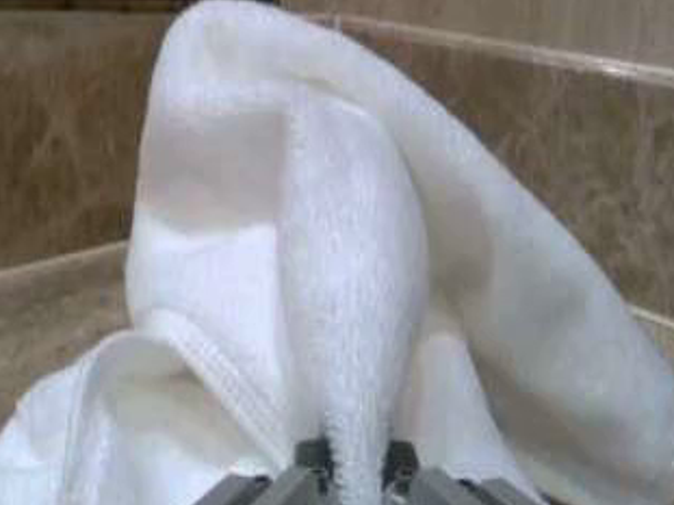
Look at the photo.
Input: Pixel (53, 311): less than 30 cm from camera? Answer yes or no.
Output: No
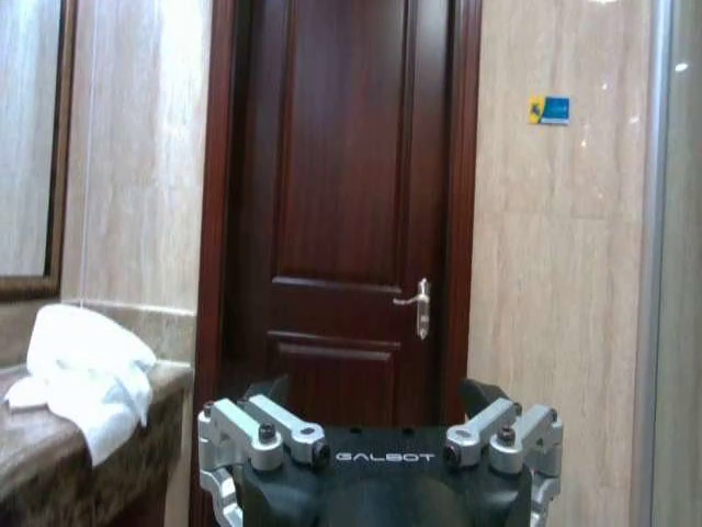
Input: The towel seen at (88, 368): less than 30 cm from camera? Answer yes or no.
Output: No
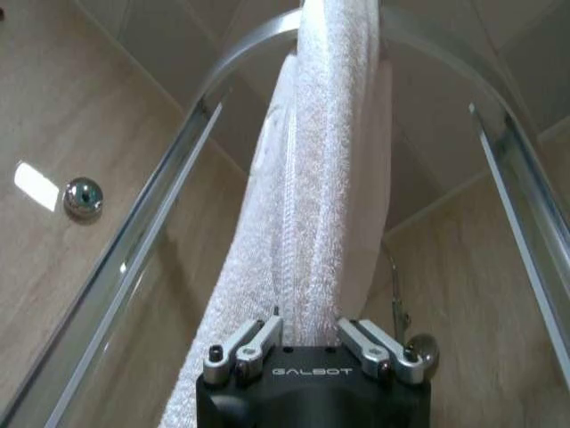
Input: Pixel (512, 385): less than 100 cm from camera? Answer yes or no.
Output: Yes
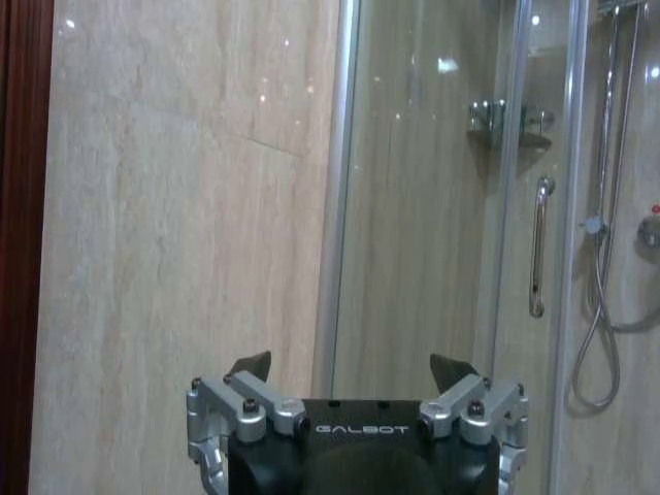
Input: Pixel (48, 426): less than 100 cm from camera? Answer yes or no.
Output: Yes
